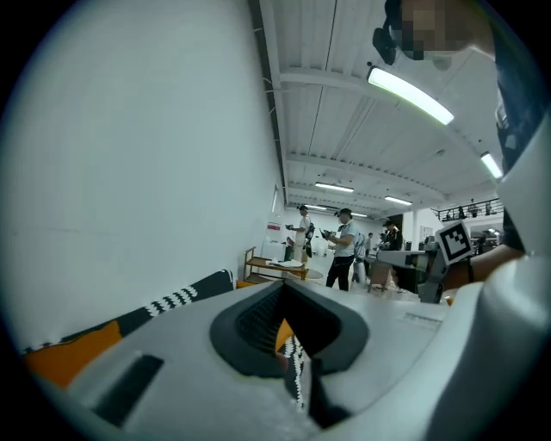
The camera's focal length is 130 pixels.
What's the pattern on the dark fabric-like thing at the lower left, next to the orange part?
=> It has a black-and-white zigzag or houndstooth-like pattern.
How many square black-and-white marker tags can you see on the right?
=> There is one square marker tag visible on the right.
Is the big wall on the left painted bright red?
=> No, the wall on the left is a pale, whitish colour.
Need depth of point (x=323, y=202) from the camera. Answer in centimetres. Roughly is fine. Reply in plain English.
=> The depth is 434 cm.
